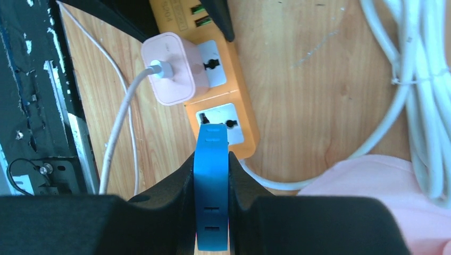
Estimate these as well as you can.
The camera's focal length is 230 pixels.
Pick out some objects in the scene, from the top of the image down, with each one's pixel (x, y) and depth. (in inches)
- thin white cable: [421, 67], 5.8 in
- thin white cable: [123, 83], 8.9 in
- pink cloth: [425, 227], 7.9 in

